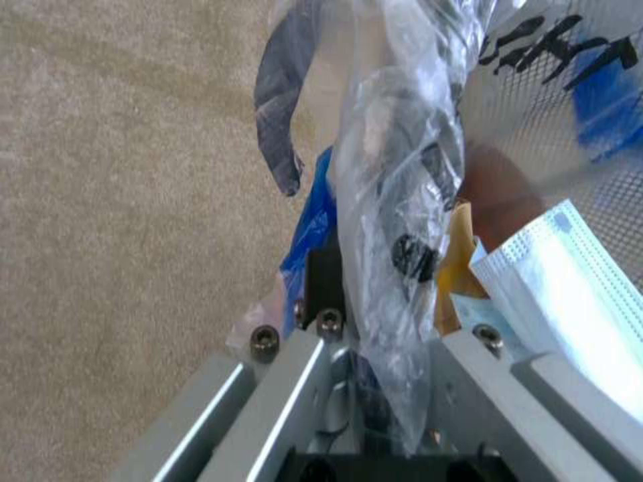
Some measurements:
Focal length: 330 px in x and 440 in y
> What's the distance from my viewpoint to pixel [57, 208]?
15.0 in from the camera.
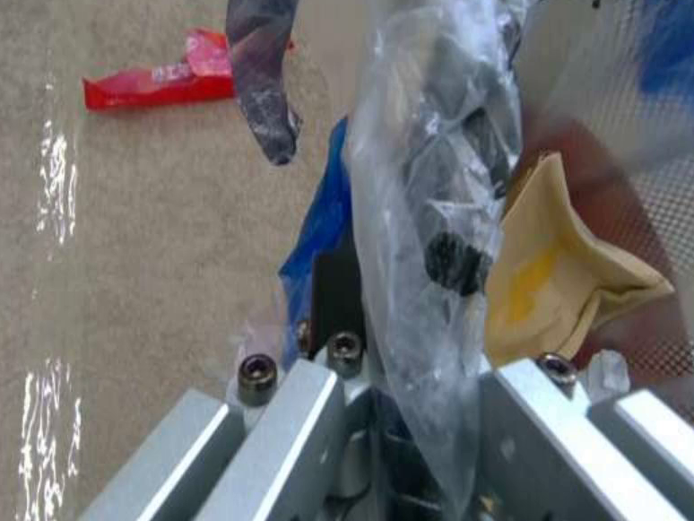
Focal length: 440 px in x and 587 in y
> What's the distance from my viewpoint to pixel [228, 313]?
17.5 in from the camera.
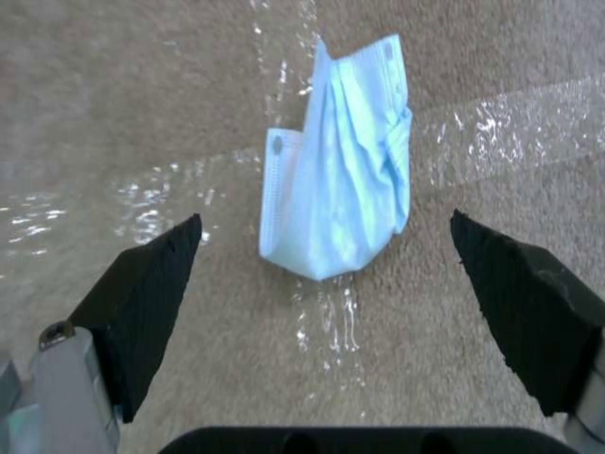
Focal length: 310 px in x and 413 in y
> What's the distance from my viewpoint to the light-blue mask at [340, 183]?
7.5 in from the camera.
